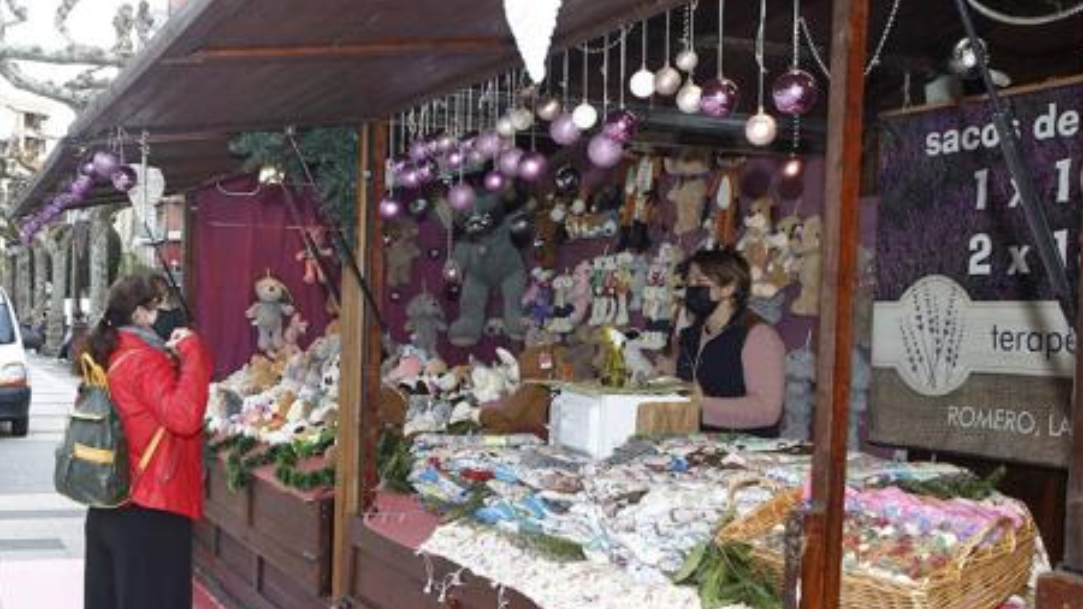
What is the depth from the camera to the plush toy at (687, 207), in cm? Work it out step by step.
Edges: (688, 178), (690, 234)
Actual size parallel to the image plane ≈ 36.3 cm
Apparent size = √((690 - 688)² + (234 - 178)²) = 56 px
Focal length ≈ 1160 px
Depth = focal length · actual size / apparent size = 1160 · 36.3 / 56 = 751.9 cm
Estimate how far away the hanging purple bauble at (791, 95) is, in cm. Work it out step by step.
Edges: (795, 67), (795, 116)
Actual size parallel to the image plane ≈ 16.1 cm
Apparent size = 116 - 67 = 49 px
Depth = focal length · actual size / apparent size = 1160 · 16.1 / 49 = 381.1 cm
